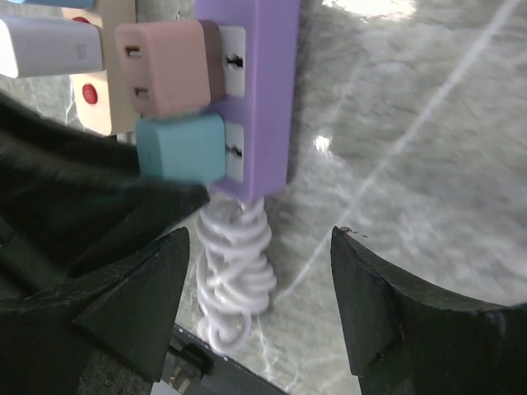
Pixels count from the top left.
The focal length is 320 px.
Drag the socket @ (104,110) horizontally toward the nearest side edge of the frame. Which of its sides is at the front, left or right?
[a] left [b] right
a
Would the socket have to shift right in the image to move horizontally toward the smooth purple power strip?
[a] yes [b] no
a
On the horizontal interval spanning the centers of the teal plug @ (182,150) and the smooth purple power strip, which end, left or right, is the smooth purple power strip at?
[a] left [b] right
b
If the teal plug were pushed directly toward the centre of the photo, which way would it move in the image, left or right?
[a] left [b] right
b
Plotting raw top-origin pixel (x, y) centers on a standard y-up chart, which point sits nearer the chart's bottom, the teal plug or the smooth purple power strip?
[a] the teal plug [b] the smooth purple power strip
b
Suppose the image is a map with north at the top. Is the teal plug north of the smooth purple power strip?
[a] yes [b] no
b
